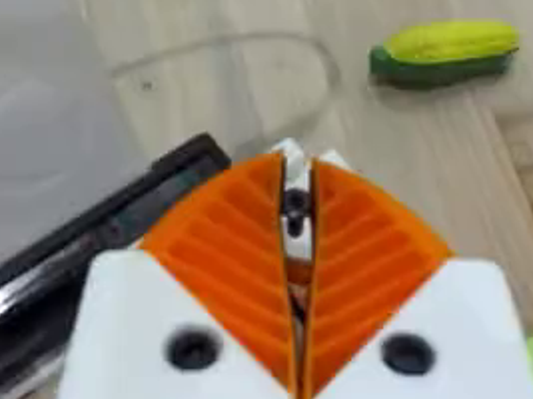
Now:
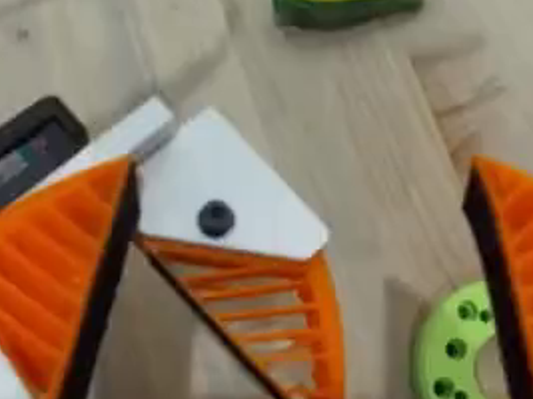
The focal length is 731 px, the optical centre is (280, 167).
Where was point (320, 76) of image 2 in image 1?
[411, 132]
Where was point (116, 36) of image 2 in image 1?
[229, 91]
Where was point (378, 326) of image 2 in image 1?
hidden
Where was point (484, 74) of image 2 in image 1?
out of view
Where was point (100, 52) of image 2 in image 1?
[214, 104]
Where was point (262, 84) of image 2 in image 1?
[358, 137]
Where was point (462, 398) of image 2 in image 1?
out of view
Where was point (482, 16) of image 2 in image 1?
out of view
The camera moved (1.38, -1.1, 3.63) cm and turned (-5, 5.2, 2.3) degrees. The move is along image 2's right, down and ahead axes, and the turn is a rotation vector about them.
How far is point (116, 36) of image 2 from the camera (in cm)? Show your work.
Match in image 1: (229, 91)
Lens distortion: small
With the camera's turn undone = (229, 91) rotated by (5, -5.2, -2.3) degrees = (156, 28)
Parallax in x = 156 - 116 = 40 px
Pixels from centre = 156 - 280 = -124 px
Depth = (focal length * move right - pixels from centre * move ahead) / parallax = (731 * 1.38 - (-124) * 3.63) / 40 = (1008.78 - (-450.12)) / 40 = 1458.9 / 40 = 36.5 cm
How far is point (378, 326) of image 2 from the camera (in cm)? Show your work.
Match in image 1: hidden, so can't triangulate
Estimated depth ~ 33.0 cm
